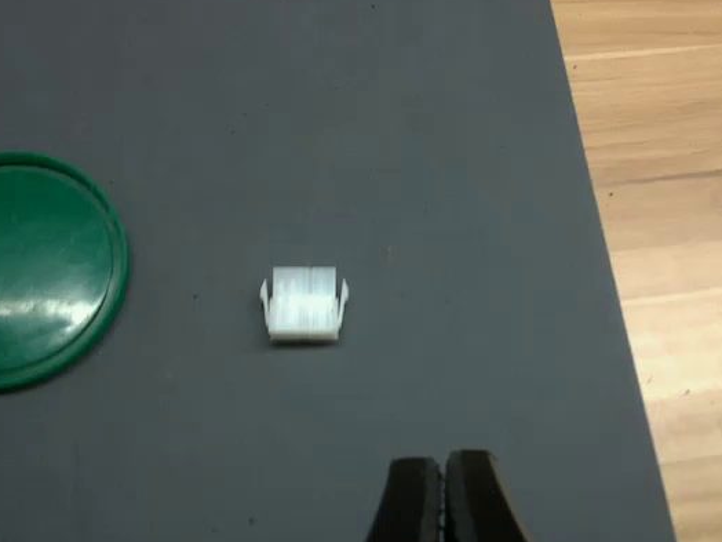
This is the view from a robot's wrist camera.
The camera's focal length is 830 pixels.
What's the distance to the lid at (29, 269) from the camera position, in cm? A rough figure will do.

It's roughly 30 cm from the lens.

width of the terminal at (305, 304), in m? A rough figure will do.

Close to 0.03 m.

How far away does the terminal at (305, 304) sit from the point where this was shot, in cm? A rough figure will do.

Its depth is about 30 cm.

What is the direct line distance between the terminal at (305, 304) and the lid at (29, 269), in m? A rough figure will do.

It's about 0.10 m.

